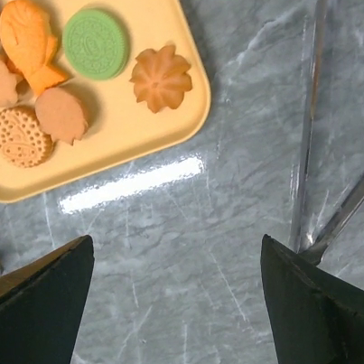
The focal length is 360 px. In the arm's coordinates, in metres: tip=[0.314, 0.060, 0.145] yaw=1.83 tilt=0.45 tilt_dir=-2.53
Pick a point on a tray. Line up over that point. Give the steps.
Tray: at (163, 122)
Spot straight below the gripper: (210, 148)
Gap right in the image: about -0.034 m
Gap up in the image: about 0.019 m
Image right, in the arm's axes = (cos(yaw), sin(yaw)) = (cos(1.83), sin(1.83)) = (-0.256, 0.967)
Image up, in the arm's axes = (-sin(yaw), cos(yaw)) = (-0.967, -0.256)
Move = gap right * image right + gap up * image up = -0.034 * (-0.256, 0.967) + 0.019 * (-0.967, -0.256) = (-0.010, -0.038) m
Target = tip + move = (0.314, 0.060) + (-0.010, -0.038) = (0.304, 0.022) m
Distance to move = sqrt((-0.010)^2 + (-0.038)^2) = 0.039 m
Lined up before moving (within 0.02 m)? 0.039 >= 0.02, so no
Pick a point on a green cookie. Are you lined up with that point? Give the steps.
Green cookie: at (97, 42)
Spot straight below the gripper: (210, 148)
Gap right in the image: about -0.076 m
Gap up in the image: about 0.074 m
Image right, in the arm's axes = (cos(yaw), sin(yaw)) = (cos(1.83), sin(1.83)) = (-0.256, 0.967)
Image up, in the arm's axes = (-sin(yaw), cos(yaw)) = (-0.967, -0.256)
Move = gap right * image right + gap up * image up = -0.076 * (-0.256, 0.967) + 0.074 * (-0.967, -0.256) = (-0.052, -0.092) m
Target = tip + move = (0.314, 0.060) + (-0.052, -0.092) = (0.262, -0.032) m
Distance to move = sqrt((-0.052)^2 + (-0.092)^2) = 0.106 m
Lined up (within 0.02 m)? 0.106 >= 0.02, so no
